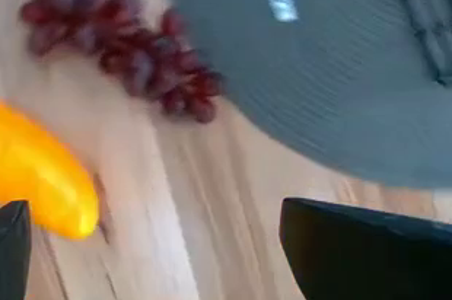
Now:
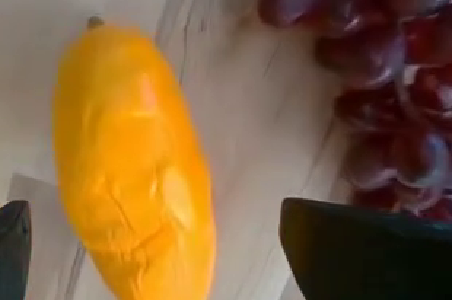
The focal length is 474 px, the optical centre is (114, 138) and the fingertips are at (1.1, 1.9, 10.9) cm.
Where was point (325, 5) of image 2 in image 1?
[53, 31]
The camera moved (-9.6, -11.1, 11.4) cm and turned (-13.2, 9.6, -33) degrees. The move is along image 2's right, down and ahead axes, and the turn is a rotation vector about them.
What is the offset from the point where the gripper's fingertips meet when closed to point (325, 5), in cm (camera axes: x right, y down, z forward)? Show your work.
In image 1: (53, 31)
Lens distortion: small
Without the rotation = (53, 31) rotated by (13.2, -9.6, 33) degrees = (75, -133)
Disparity in x = 75 - 325 = -250 px
Pixels from centre = 75 - 114 = -39 px
Depth = (focal length * move right - pixels from centre * move ahead) / disparity = (474 * (-9.6) - (-39) * 11.4) / (-250) = (-4550.4 - (-444.6)) / (-250) = -4105.8 / (-250) = 16.4 cm
Right of the camera = (x - centre x) * depth / focal length = (325 - 114) * 16.4 / 474 = 7.3 cm
Down from the camera = (y - centre y) * depth / focal length = (5 - 138) * 16.4 / 474 = -4.6 cm
Offset = (right, down, depth) - fingertips = (7.3, -4.6, 16.4) - (1.1, 1.9, 10.9) = (6.2, -6.5, 5.5) cm
Between the fingers? no
